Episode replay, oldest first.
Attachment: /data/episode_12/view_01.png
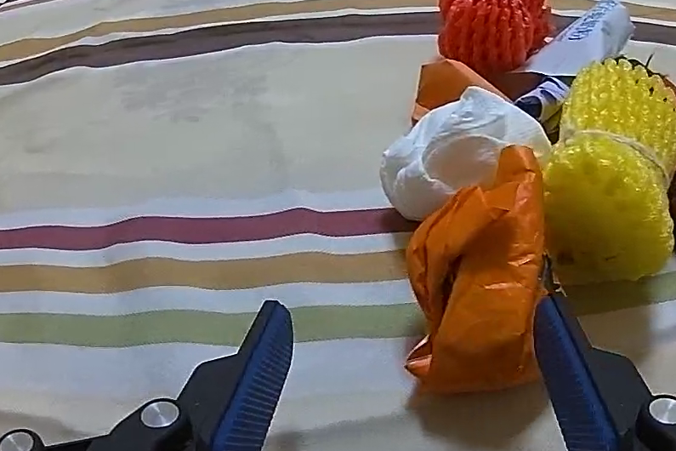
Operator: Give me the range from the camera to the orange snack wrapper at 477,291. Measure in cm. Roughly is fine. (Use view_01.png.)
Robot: I'd say 12 cm.
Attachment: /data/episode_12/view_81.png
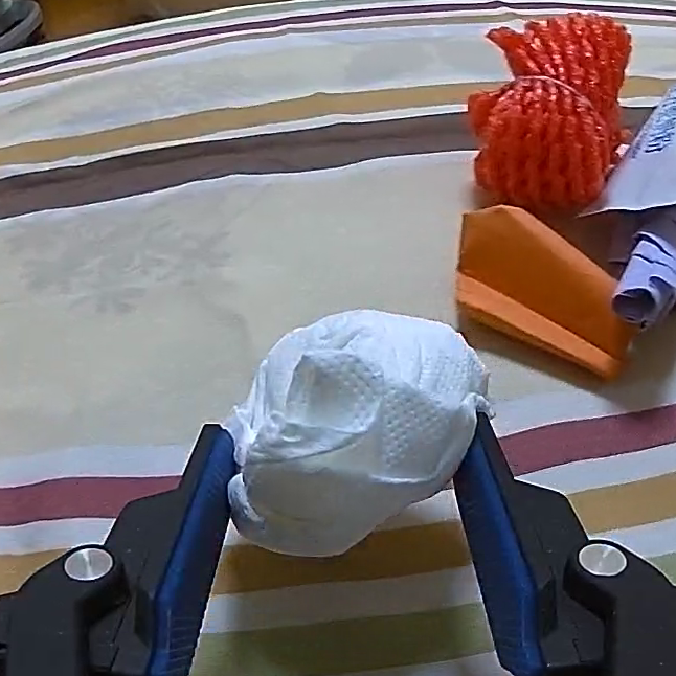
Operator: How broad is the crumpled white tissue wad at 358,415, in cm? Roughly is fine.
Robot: Approximately 5 cm.
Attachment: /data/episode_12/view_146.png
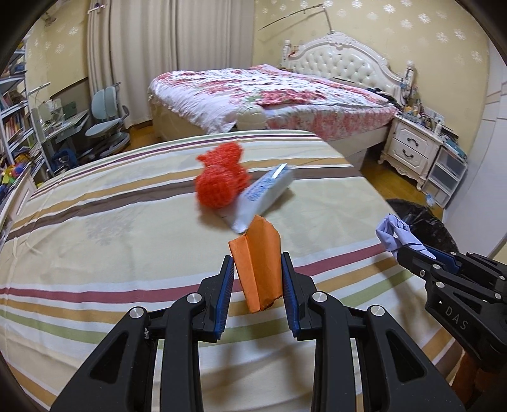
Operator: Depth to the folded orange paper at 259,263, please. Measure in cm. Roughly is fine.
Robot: Somewhere near 11 cm.
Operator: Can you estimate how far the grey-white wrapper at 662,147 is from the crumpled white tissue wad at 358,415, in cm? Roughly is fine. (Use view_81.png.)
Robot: About 16 cm, straight-line.
